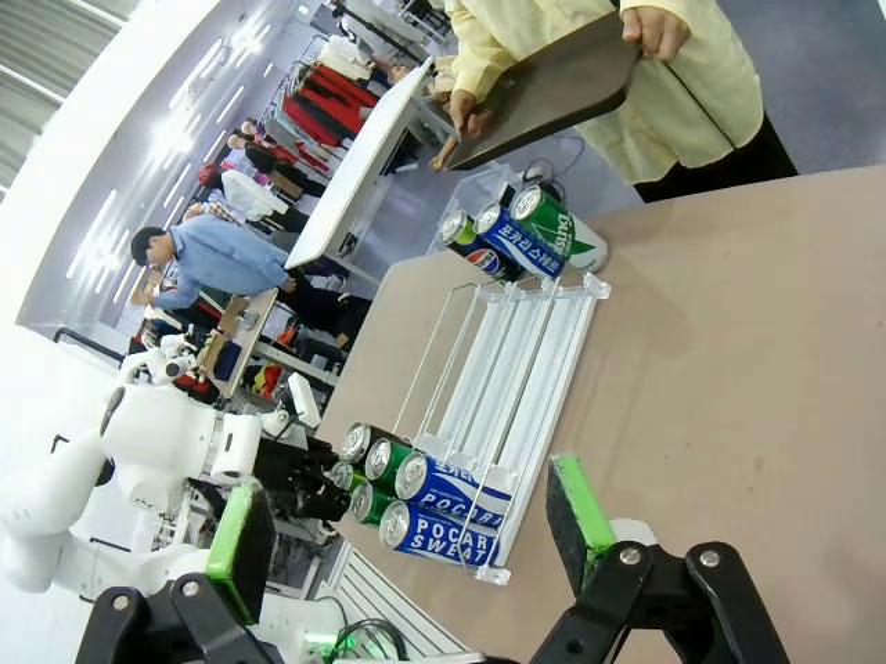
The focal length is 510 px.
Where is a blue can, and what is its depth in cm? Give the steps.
Pixel: (429, 483)
Edges: (444, 513), (460, 468)
Apparent size = √((460 - 444)² + (513 - 468)²) = 48 px
Physical size ≈ 5.1 cm
Depth = focal length × physical size / apparent size = 510 × 5.1 / 48 = 54.2 cm
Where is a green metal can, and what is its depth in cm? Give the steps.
Pixel: (385, 455)
Edges: (375, 483), (394, 442)
Apparent size = √((394 - 375)² + (483 - 442)²) = 45 px
Physical size ≈ 5.3 cm
Depth = focal length × physical size / apparent size = 510 × 5.3 / 45 = 60.1 cm
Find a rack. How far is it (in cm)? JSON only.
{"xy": [487, 425], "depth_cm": 66.4}
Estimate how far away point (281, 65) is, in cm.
410.9
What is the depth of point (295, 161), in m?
4.08
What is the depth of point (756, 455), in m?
0.37
